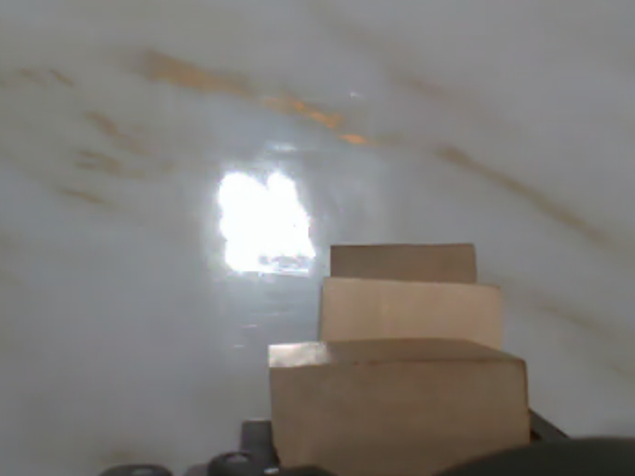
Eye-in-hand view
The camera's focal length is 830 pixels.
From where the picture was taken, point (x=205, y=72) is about four hundred ten millimetres away.
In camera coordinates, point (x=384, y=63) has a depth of four hundred eleven millimetres.
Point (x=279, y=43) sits four hundred twelve millimetres from the camera.
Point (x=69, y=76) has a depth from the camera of four hundred ten millimetres.
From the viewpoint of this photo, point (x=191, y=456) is three hundred eighty-six millimetres away.
